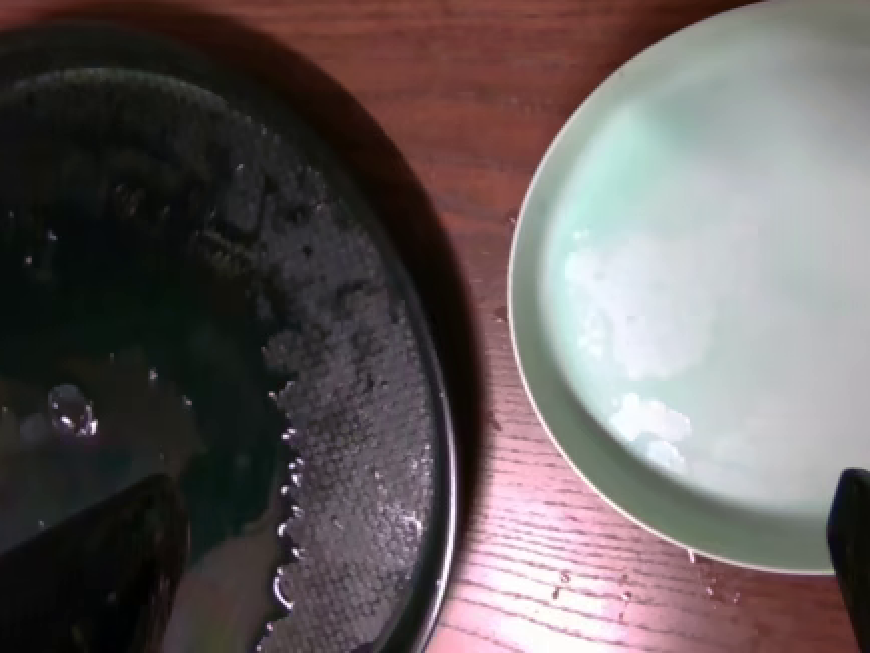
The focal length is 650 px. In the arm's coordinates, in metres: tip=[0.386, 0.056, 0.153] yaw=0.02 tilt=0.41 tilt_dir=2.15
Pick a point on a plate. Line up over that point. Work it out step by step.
Plate: pixel (828, 239)
Where the gripper would land: (590, 346)
Offset right in the image ≈ 0.081 m
Offset up in the image ≈ 0.041 m
Image right, in the arm's axes = (cos(yaw), sin(yaw)) = (cos(0.02), sin(0.02)) = (1.000, 0.020)
Image up, in the arm's axes = (-sin(yaw), cos(yaw)) = (-0.020, 1.000)
Move = offset right × image right + offset up × image up = 0.081 × (1.000, 0.020) + 0.041 × (-0.020, 1.000) = (0.080, 0.043) m
Target = tip + move = (0.386, 0.056) + (0.080, 0.043) = (0.466, 0.099) m
Length of the move = √(0.080² + 0.043²) = 0.091 m
Already lined up (within 0.02 m)? 0.091 ≥ 0.02, so no
